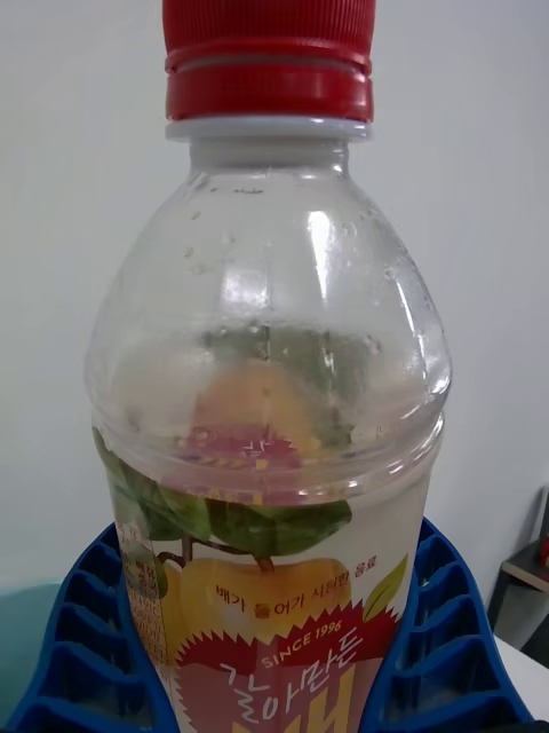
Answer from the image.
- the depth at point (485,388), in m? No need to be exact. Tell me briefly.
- Around 0.84 metres.
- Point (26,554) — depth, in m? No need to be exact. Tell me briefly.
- It's about 0.33 metres away.
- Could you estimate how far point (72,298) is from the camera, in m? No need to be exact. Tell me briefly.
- 0.32 metres from the camera.
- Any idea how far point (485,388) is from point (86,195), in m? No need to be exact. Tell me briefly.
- ~0.77 metres
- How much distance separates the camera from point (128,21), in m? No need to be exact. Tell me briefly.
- 0.30 metres or so.
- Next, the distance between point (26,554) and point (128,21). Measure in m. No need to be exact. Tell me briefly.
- About 0.38 metres.
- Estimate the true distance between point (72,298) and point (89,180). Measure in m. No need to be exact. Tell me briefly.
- That's roughly 0.08 metres.
